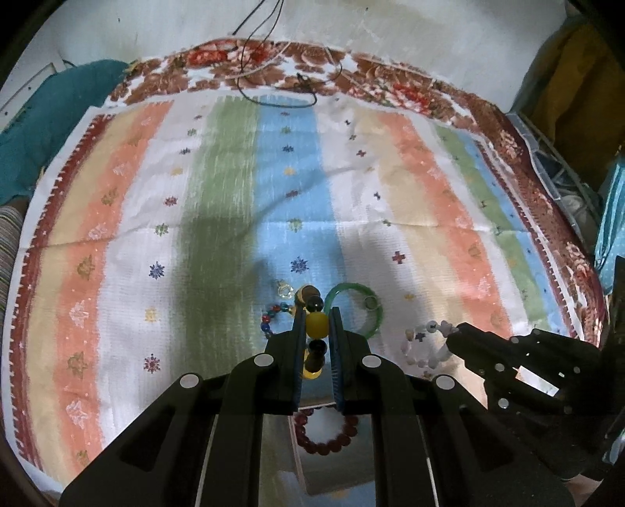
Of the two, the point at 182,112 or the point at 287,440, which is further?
the point at 182,112

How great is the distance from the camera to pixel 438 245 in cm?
36.6

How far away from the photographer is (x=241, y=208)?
0.32 meters

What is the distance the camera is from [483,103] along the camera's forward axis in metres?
0.72

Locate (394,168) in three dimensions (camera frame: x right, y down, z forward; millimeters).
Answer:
(155, -178, 438)

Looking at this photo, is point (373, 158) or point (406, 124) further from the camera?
point (406, 124)

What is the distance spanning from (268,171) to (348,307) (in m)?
0.25

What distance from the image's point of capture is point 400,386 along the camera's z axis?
0.07m

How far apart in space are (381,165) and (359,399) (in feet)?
1.45

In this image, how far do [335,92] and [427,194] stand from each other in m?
0.39

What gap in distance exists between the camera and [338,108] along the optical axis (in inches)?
19.79

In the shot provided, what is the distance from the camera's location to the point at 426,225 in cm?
38.0

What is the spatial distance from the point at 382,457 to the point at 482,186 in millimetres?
688

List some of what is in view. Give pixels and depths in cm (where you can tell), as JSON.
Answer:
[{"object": "black cable", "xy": [281, 106]}, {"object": "striped cloth", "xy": [430, 203], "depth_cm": 41.2}, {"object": "red bead bracelet", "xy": [326, 435]}]

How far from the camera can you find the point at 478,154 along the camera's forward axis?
2.000 ft

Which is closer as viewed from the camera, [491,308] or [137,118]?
[491,308]

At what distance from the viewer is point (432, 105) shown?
0.64 m

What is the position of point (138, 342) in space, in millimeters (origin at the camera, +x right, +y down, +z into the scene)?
(-204, 97, 207)
